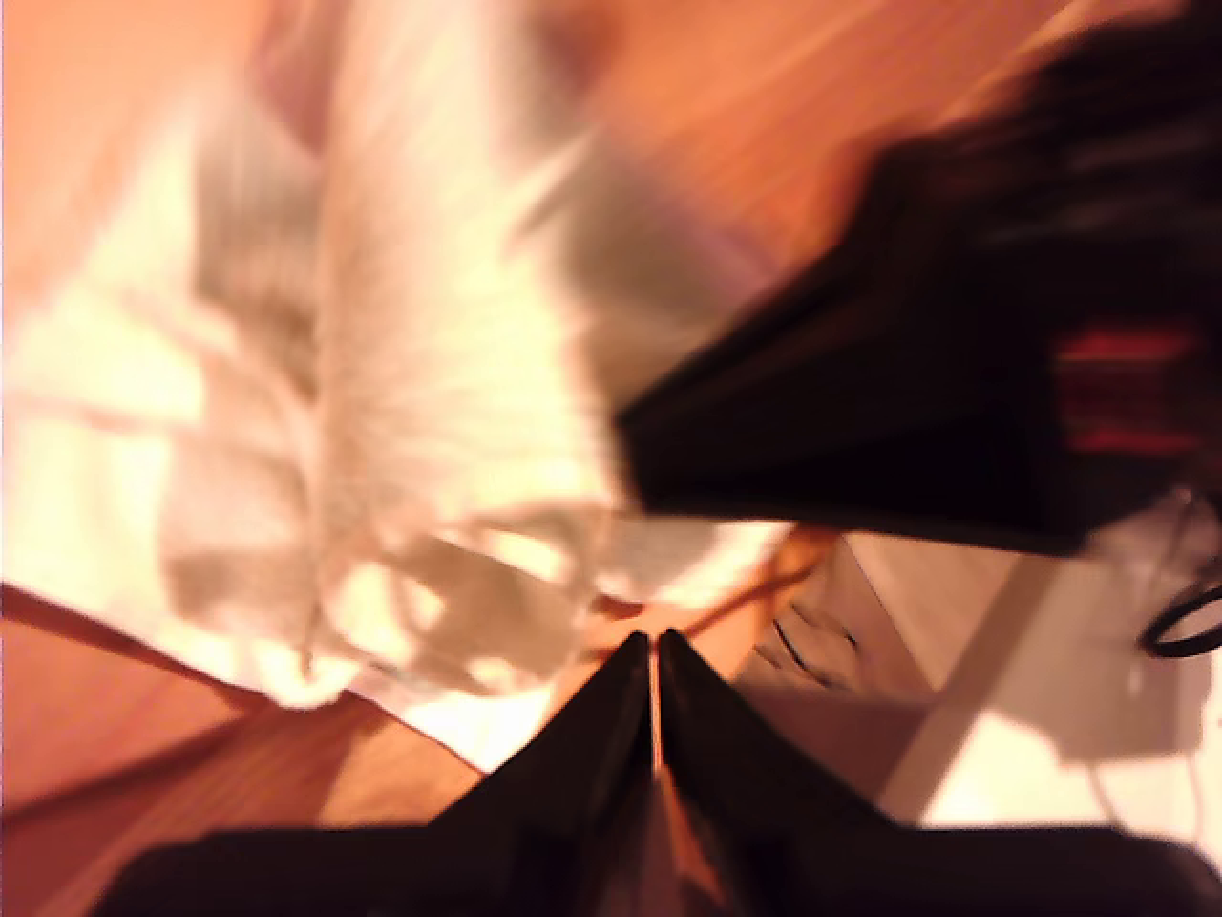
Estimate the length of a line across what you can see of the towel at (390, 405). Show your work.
Real size ≈ 15.3 cm
Edges: (140, 639), (640, 172)
Size in the image = sqrt((640 - 140)^2 + (639 - 172)^2) = 684 px
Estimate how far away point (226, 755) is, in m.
0.16
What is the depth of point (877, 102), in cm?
28.2
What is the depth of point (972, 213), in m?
0.12
